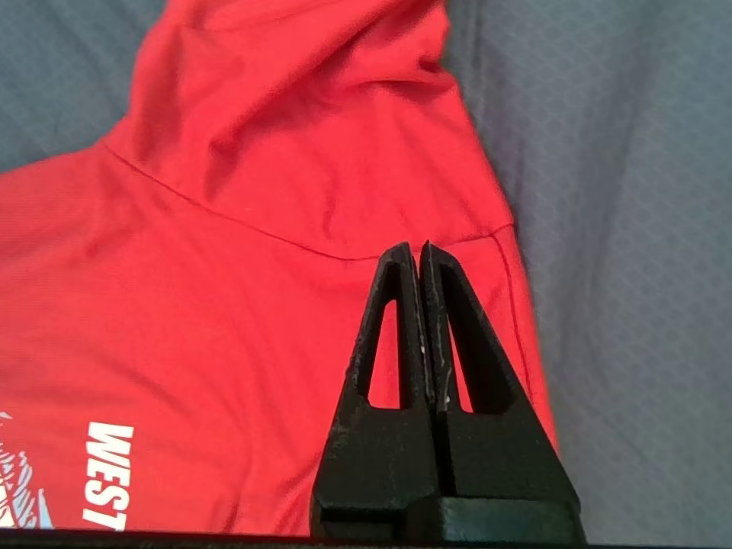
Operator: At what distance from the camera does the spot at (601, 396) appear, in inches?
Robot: That's 8.6 inches.
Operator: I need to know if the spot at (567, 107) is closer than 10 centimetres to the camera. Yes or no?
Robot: no
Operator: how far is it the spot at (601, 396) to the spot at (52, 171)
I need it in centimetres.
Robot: Around 27.7 centimetres, point to point.
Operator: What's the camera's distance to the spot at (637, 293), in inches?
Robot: I'd say 8.3 inches.
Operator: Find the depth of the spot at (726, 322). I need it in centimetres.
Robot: Estimated at 20.5 centimetres.
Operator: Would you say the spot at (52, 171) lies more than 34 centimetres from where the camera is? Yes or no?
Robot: no
